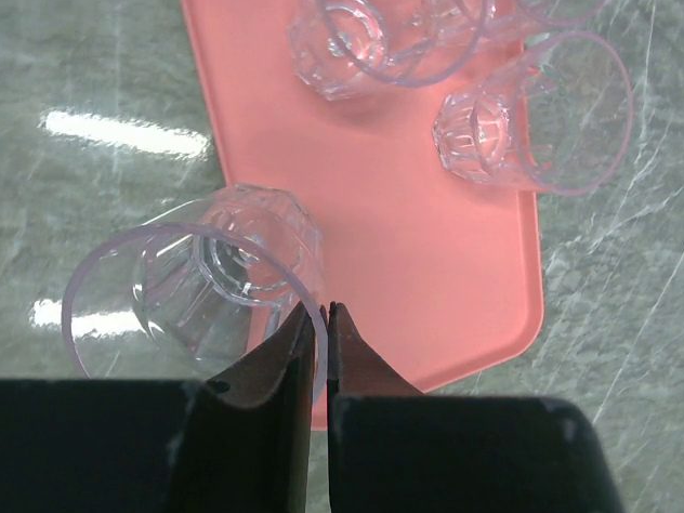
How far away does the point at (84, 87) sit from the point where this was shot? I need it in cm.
22.4cm

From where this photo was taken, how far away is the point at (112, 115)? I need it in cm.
23.0cm

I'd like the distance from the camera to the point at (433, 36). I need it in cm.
28.2cm

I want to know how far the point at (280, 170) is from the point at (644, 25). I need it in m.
0.330m

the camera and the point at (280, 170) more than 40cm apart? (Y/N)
N

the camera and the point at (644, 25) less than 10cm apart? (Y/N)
N

